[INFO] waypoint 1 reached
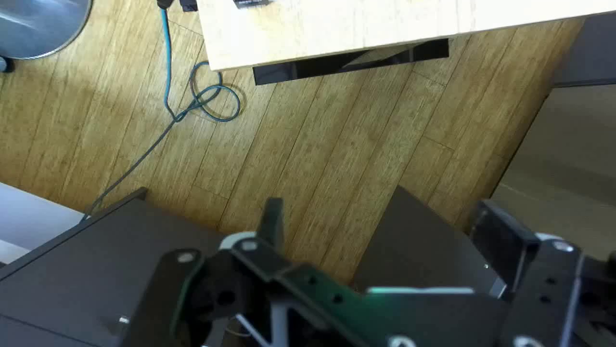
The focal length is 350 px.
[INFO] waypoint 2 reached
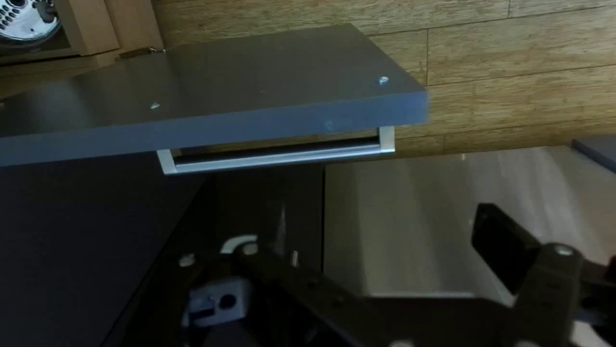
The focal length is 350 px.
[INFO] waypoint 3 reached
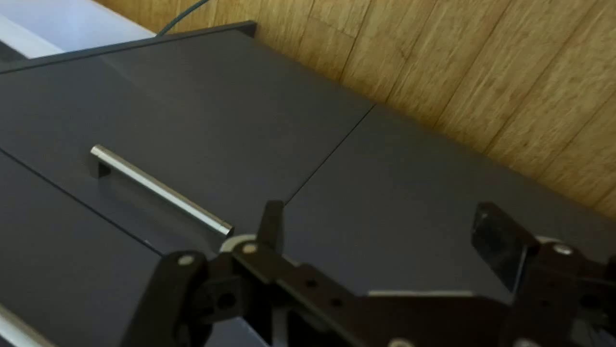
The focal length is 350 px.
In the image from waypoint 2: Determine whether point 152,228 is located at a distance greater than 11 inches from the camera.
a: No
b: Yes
b

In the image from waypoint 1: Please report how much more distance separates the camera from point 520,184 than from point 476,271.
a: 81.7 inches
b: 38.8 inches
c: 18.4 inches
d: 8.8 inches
c

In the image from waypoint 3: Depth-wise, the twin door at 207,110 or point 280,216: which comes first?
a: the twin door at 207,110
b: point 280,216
b

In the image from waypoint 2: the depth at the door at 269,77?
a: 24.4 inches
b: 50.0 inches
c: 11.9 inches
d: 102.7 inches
c

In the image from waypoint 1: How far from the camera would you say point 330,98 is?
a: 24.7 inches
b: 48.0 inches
b

